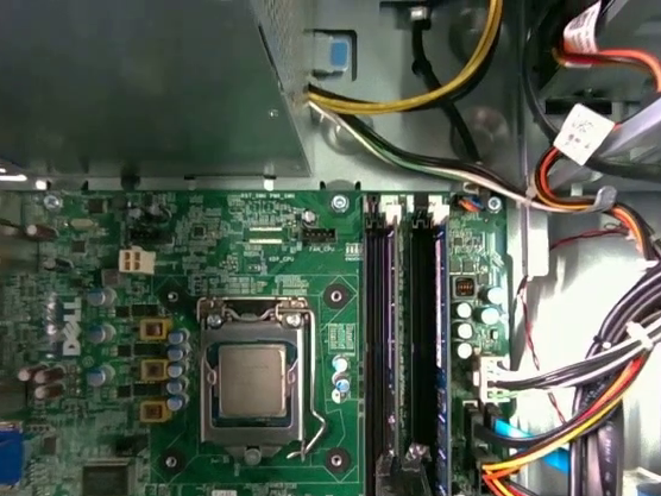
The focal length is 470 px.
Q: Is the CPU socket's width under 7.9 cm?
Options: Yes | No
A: Yes
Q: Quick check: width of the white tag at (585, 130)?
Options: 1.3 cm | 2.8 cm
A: 1.3 cm
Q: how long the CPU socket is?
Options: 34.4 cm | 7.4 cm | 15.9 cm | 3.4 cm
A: 7.4 cm
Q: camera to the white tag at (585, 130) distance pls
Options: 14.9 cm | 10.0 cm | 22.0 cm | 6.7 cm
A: 14.9 cm
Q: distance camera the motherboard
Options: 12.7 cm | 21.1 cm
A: 21.1 cm
